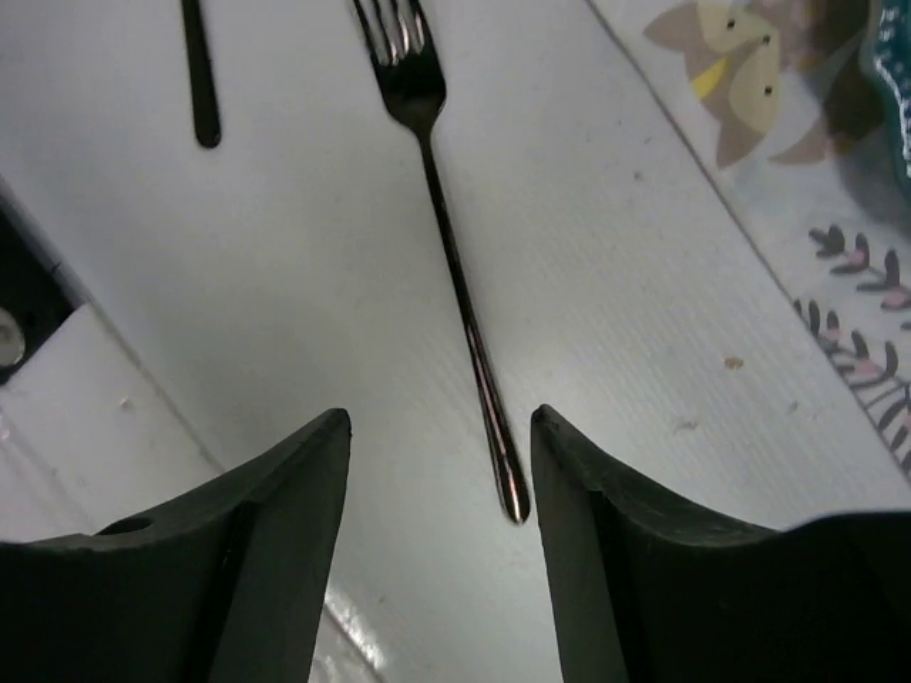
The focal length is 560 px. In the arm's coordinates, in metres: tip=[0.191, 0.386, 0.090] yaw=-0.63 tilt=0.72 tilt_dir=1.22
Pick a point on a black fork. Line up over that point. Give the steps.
Black fork: at (400, 41)
Spot straight below the gripper: (486, 364)
Gap right in the picture ≈ -0.026 m
Gap up in the picture ≈ 0.112 m
Picture right, in the arm's axes = (cos(yaw), sin(yaw)) = (cos(-0.63), sin(-0.63)) = (0.808, -0.589)
Picture up, in the arm's axes = (-sin(yaw), cos(yaw)) = (0.589, 0.808)
Move = gap right × picture right + gap up × picture up = -0.026 × (0.808, -0.589) + 0.112 × (0.589, 0.808) = (0.045, 0.106) m
Target = tip + move = (0.191, 0.386) + (0.045, 0.106) = (0.236, 0.492) m
Length of the move = √(0.045² + 0.106²) = 0.115 m
Lined up to begin with (within 0.02 m)? 0.115 ≥ 0.02, so no
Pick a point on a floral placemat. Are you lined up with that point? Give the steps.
Floral placemat: at (760, 84)
Spot straight below the gripper: (486, 364)
Gap right in the picture ≈ 0.086 m
Gap up in the picture ≈ 0.090 m
Picture right, in the arm's axes = (cos(yaw), sin(yaw)) = (cos(-0.63), sin(-0.63)) = (0.808, -0.589)
Picture up, in the arm's axes = (-sin(yaw), cos(yaw)) = (0.589, 0.808)
Move = gap right × picture right + gap up × picture up = 0.086 × (0.808, -0.589) + 0.090 × (0.589, 0.808) = (0.122, 0.022) m
Target = tip + move = (0.191, 0.386) + (0.122, 0.022) = (0.313, 0.408) m
Length of the move = √(0.122² + 0.022²) = 0.124 m
Lined up (within 0.02 m)? 0.124 ≥ 0.02, so no
